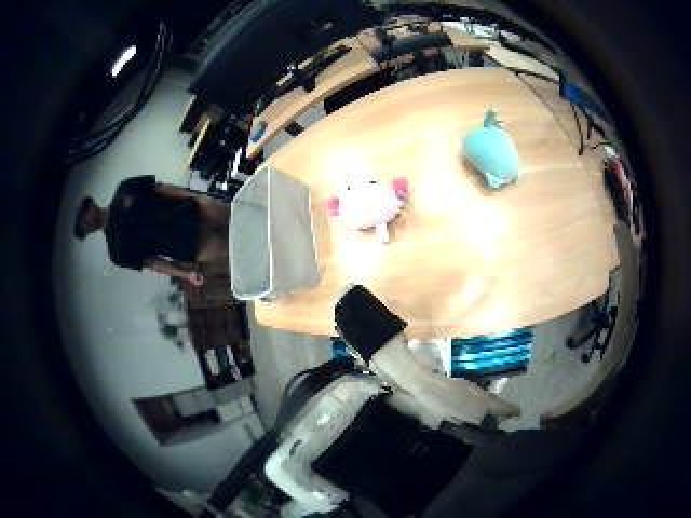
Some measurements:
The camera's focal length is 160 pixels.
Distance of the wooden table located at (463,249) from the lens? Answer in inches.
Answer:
10.9
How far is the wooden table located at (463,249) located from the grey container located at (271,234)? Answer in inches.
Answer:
15.8
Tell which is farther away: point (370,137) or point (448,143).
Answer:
point (370,137)
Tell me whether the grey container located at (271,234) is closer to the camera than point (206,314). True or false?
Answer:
True
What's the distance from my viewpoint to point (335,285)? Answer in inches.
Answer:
16.8
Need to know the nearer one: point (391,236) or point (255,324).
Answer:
point (391,236)
